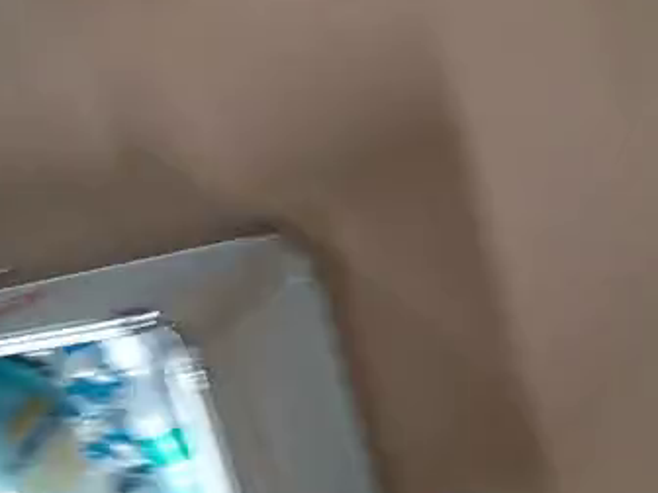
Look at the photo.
**Question:** how far between the point at [255, 245] and the point at [525, 112]
Answer in centimeters.
**Answer:** Roughly 11.6 cm in a straight line.

**Question:** Need depth of the point at [525, 112] from the camera. Answer in centimeters.
**Answer:** 28.6 cm or so.

**Question:** Check whether the distance from the camera to the point at [463, 274] is below 20 cm. Reply YES or NO.
**Answer:** NO

**Question:** If I'm looking through this camera, how far away is the point at [367, 114]? Answer in centimeters.
**Answer:** It's 30.4 cm away.

**Question:** What's the z-distance of the point at [398, 325] from the camera? Answer in centimeters.
**Answer:** About 32.2 cm.

